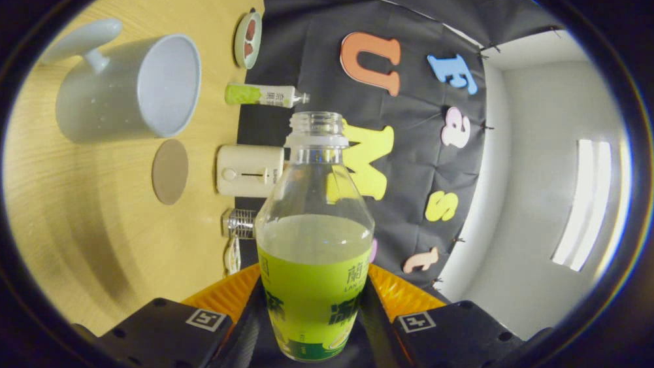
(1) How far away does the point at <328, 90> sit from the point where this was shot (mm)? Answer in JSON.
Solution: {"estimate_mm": 725}
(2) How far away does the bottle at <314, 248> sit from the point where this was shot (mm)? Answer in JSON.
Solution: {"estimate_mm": 83}
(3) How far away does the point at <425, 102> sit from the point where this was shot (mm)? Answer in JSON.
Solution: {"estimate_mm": 869}
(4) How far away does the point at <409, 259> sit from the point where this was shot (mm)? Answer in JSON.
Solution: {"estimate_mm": 1114}
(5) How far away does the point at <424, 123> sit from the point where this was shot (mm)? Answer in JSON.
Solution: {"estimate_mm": 905}
